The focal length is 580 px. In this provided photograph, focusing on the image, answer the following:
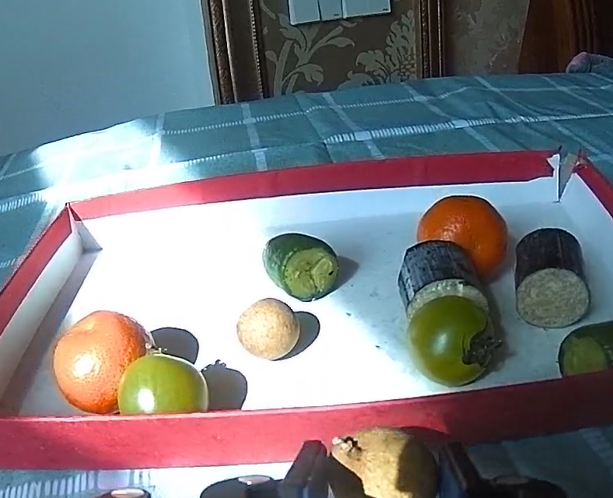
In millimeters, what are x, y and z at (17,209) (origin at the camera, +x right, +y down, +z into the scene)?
(-246, -38, 450)

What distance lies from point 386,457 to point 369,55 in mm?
855

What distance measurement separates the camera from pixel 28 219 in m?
0.430

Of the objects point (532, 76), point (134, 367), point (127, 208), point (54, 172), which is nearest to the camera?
point (134, 367)

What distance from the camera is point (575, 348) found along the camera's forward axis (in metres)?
0.192

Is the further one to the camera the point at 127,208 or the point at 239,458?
the point at 127,208

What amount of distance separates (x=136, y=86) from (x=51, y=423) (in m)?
0.722

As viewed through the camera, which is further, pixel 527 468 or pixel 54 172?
pixel 54 172

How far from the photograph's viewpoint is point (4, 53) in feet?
2.378

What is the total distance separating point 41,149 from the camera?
1.915ft

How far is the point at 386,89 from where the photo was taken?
2.051ft

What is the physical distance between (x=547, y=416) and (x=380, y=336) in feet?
0.292

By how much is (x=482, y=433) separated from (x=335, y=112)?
0.423m

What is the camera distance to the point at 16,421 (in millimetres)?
184

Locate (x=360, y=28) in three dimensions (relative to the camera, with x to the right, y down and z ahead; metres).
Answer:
(0.078, -0.355, 0.881)

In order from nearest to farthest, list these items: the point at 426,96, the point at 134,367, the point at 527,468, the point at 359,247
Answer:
the point at 527,468
the point at 134,367
the point at 359,247
the point at 426,96

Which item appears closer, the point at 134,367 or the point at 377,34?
the point at 134,367

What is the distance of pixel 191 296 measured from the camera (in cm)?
29.5

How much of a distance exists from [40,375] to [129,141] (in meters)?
0.343

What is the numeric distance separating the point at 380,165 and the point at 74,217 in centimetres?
19.2

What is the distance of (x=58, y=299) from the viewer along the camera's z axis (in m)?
0.311

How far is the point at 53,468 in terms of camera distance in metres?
0.201

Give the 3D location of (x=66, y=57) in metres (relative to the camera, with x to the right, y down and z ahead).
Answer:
(-0.353, -0.282, 0.764)
